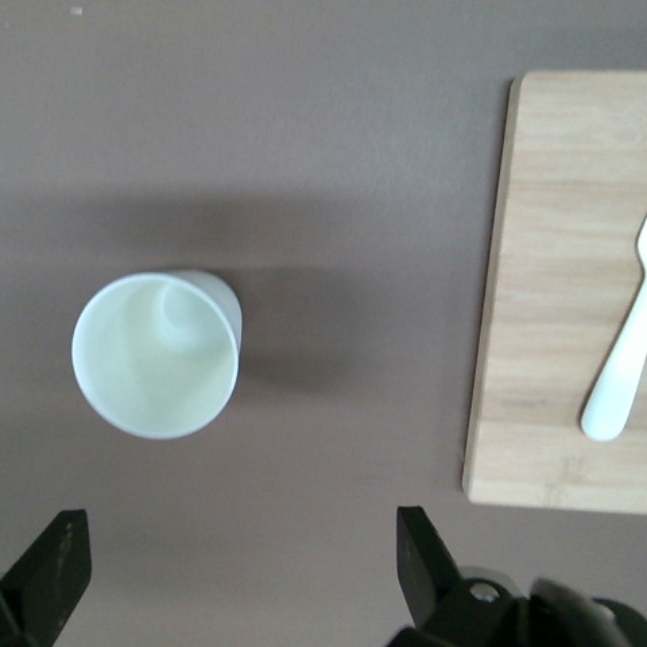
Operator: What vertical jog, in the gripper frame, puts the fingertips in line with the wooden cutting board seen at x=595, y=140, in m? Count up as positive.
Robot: 0.139
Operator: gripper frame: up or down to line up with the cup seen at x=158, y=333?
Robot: up
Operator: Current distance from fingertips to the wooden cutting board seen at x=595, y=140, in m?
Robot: 0.241
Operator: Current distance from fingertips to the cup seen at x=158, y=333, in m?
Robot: 0.164
